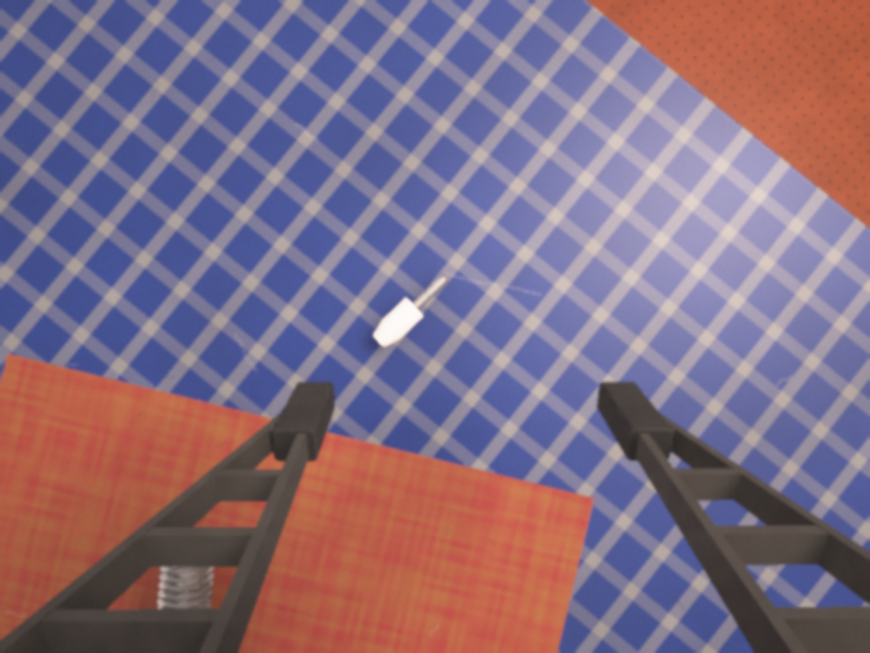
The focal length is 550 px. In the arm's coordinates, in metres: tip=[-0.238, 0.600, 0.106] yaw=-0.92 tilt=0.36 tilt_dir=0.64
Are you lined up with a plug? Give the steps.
Plug: pixel (405, 315)
Where the gripper would land: (454, 376)
Gap right in the picture ≈ -0.020 m
Gap up in the picture ≈ 0.025 m
Picture right, in the arm's axes = (cos(yaw), sin(yaw)) = (cos(-0.92), sin(-0.92)) = (0.606, -0.796)
Picture up, in the arm's axes = (-sin(yaw), cos(yaw)) = (0.796, 0.606)
Move = gap right × picture right + gap up × picture up = -0.020 × (0.606, -0.796) + 0.025 × (0.796, 0.606) = (0.008, 0.031) m
Goal = tip + move = (-0.238, 0.600) + (0.008, 0.031) = (-0.230, 0.631) m
Distance to move = √(0.008² + 0.031²) = 0.032 m
Lined up (within 0.02 m)? 0.032 ≥ 0.02, so no
